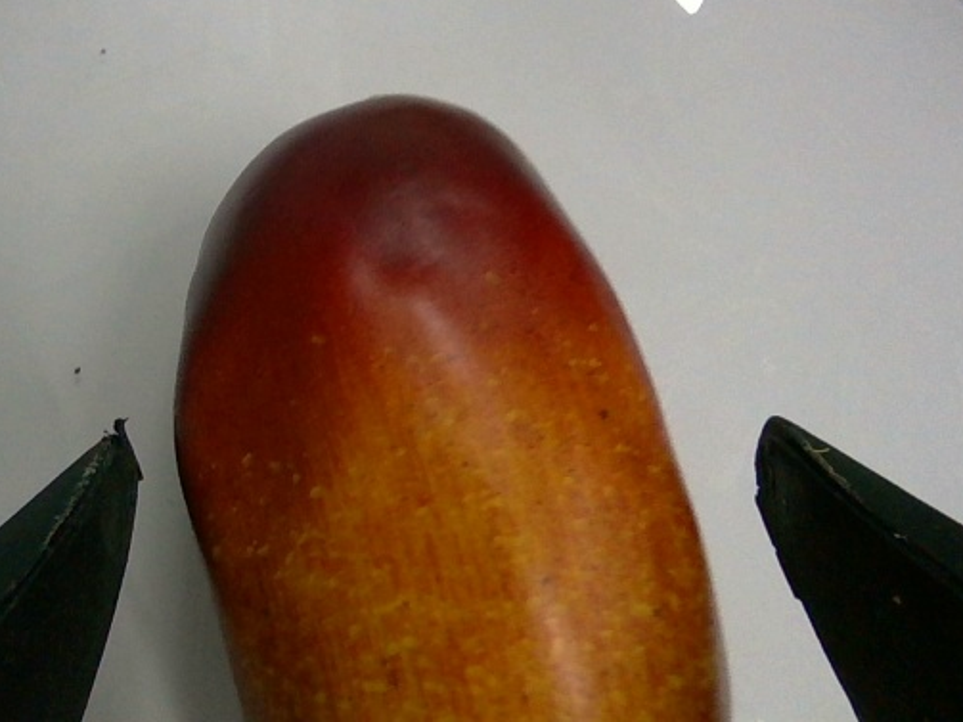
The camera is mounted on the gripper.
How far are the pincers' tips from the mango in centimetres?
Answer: Approximately 2.5 centimeters.
